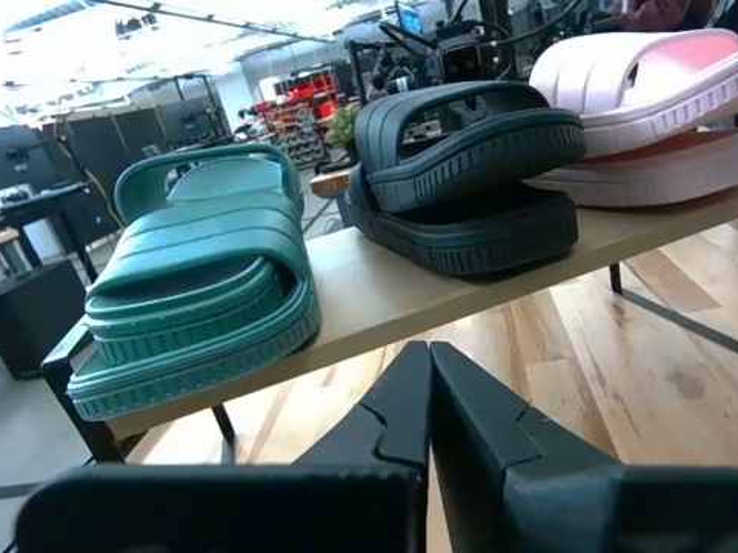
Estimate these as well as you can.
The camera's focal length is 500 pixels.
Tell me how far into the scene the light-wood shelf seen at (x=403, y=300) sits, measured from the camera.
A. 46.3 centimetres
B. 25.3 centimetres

B.

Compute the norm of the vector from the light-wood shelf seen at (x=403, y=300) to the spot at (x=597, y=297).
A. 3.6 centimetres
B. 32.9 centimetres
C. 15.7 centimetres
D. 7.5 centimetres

B.

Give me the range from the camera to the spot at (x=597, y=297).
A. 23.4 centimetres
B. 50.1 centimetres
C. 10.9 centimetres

B.

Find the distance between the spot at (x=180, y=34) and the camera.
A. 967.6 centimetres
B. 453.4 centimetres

B.

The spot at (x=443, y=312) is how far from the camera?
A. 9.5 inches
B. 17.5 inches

A.

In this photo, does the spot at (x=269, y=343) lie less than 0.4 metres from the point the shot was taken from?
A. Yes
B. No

A.

